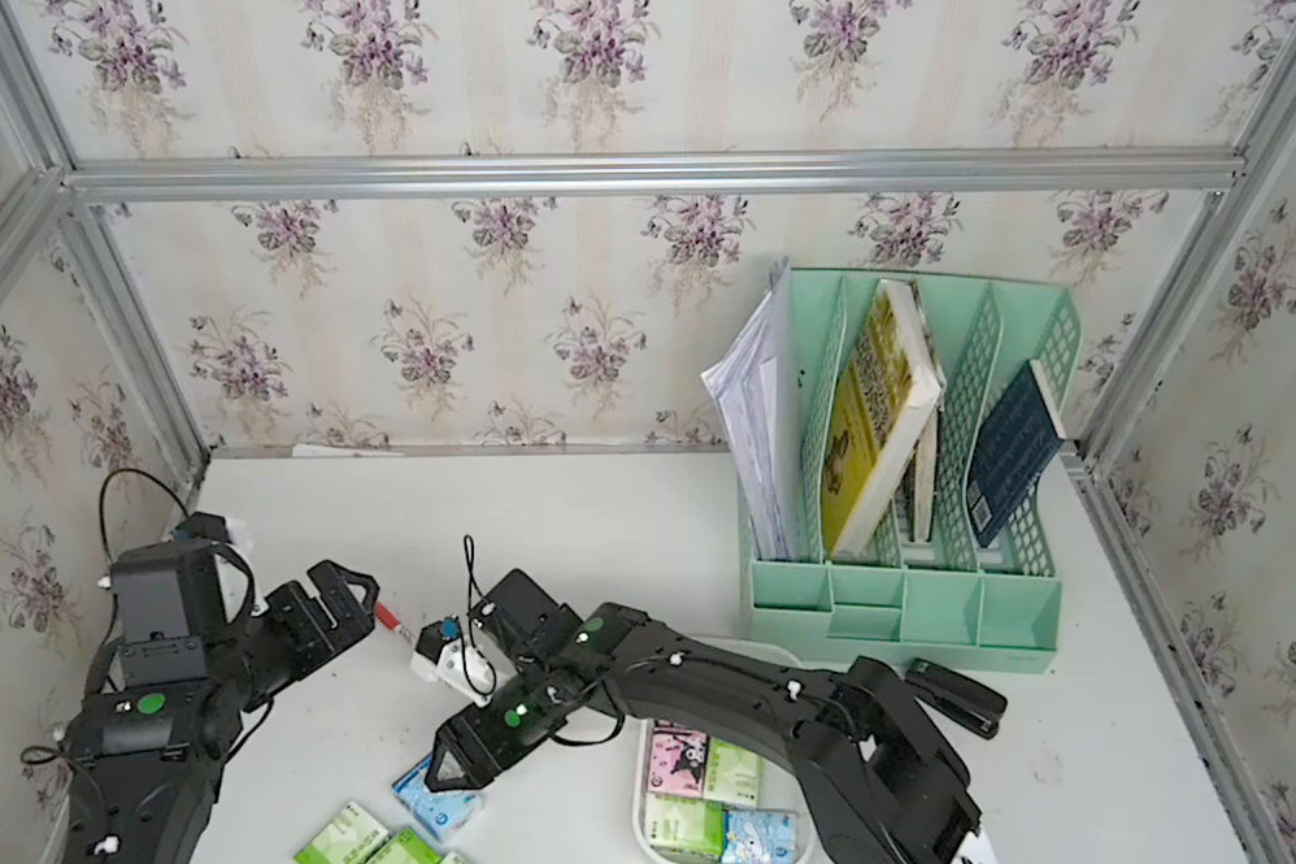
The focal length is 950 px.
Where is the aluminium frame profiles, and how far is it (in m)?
(1266, 828), 0.963 m
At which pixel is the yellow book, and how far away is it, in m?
(866, 472), 0.996 m
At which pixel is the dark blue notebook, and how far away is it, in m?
(1004, 467), 1.087 m
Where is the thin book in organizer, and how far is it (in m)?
(925, 478), 1.053 m
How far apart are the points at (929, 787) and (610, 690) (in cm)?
23.3
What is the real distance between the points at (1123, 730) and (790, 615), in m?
0.368
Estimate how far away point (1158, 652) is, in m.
1.063
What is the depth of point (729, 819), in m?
0.886
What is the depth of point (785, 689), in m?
0.623
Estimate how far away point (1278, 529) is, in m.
0.972
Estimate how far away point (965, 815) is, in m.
0.614
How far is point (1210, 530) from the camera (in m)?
1.066
